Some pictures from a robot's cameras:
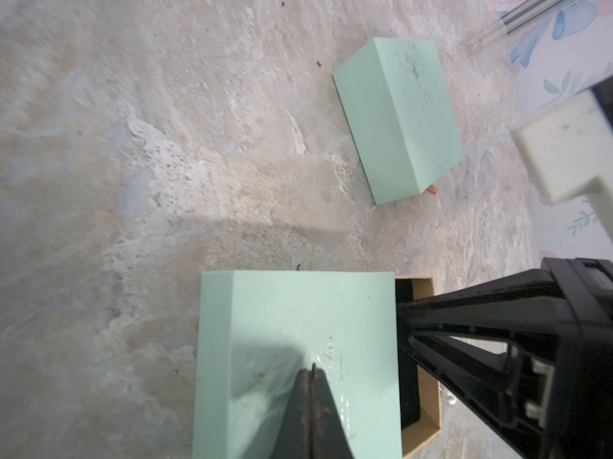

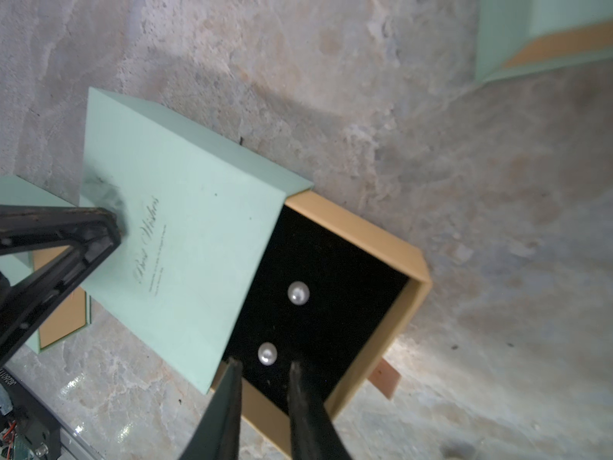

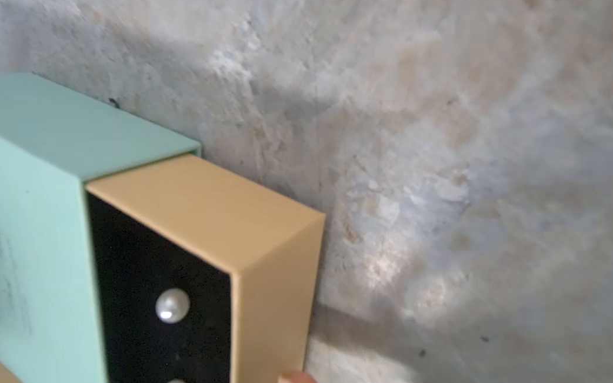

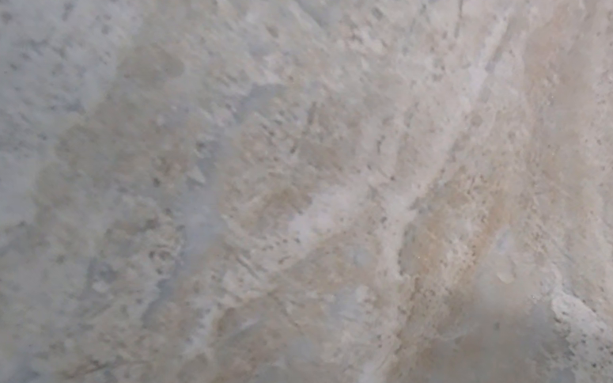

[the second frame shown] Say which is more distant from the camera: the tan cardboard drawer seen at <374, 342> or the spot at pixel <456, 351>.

Probably the spot at pixel <456, 351>.

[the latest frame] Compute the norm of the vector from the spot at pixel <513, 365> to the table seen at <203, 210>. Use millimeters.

About 74 mm.

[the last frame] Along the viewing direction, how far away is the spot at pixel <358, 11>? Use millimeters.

124 mm or so.

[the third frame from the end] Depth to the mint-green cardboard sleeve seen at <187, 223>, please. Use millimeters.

It's about 93 mm away.

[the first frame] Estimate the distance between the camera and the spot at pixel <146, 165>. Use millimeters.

102 mm from the camera.

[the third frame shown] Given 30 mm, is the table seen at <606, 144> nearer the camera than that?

no

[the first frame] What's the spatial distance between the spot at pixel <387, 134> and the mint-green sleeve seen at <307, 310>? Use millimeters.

That's roughly 121 mm.

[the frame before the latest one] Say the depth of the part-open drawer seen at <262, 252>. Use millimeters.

83 mm or so.

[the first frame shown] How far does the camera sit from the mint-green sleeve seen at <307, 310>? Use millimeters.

Maybe 94 mm.

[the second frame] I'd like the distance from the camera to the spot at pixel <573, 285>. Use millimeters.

Approximately 96 mm.

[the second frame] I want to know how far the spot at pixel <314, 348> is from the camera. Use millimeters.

Approximately 101 mm.

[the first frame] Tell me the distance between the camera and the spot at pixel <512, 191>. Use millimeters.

Maybe 438 mm.

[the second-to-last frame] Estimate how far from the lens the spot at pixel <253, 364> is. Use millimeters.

Looks like 90 mm.

